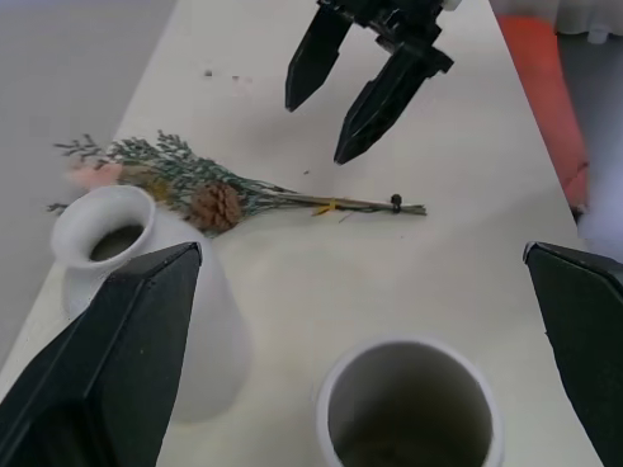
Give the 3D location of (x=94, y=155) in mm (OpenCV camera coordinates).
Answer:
(-204, -74, 467)

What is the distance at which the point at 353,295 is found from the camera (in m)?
0.340

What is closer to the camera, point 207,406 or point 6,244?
point 207,406

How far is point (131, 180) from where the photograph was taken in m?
0.407

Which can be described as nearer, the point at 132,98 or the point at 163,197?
the point at 163,197

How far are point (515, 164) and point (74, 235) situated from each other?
1.053 feet

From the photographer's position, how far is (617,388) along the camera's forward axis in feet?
0.245

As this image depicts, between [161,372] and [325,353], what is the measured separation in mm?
244

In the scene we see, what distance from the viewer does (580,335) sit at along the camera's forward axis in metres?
0.085

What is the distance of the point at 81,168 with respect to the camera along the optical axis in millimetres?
452

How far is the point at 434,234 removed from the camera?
1.182ft

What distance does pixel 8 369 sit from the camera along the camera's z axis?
0.341 metres

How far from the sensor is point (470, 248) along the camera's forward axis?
0.349 m

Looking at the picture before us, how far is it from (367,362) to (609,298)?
0.382 feet

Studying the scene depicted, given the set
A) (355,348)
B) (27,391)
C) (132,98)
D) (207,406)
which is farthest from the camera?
(132,98)

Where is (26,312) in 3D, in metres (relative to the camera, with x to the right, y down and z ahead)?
(-0.212, 0.059, 0.370)

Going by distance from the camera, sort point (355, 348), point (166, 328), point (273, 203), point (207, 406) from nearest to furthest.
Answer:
point (166, 328)
point (355, 348)
point (207, 406)
point (273, 203)

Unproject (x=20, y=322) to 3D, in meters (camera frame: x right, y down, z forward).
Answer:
(-0.213, 0.066, 0.365)

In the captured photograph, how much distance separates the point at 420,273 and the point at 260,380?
0.128 metres

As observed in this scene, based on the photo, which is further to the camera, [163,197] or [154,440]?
[163,197]

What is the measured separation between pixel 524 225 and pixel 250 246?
7.87 inches

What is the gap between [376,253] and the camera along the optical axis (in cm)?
35.8

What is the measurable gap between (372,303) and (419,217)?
0.081 metres
